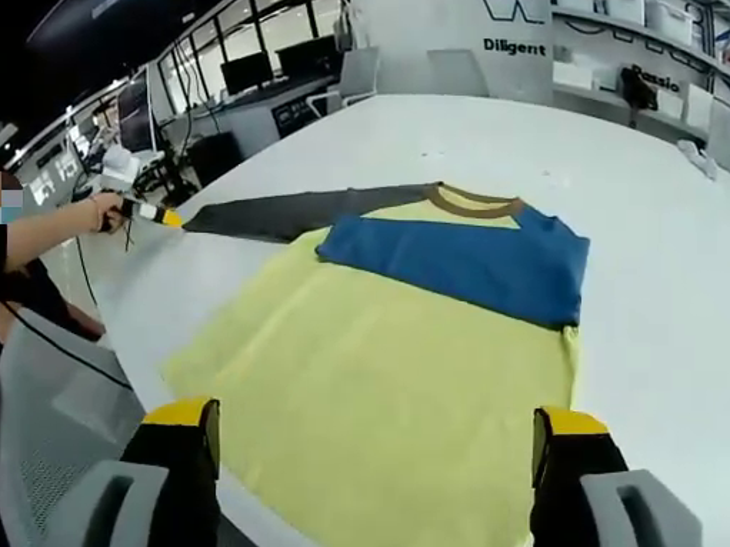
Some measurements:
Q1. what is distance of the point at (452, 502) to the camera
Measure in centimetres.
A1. 15.4 cm

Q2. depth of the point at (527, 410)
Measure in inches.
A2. 7.4 in

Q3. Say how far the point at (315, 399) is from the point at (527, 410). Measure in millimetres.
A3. 170 mm

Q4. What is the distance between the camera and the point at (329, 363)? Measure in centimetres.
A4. 25.4 cm

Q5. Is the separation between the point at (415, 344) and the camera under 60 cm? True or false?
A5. true

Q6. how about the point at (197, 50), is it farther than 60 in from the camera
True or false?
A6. true

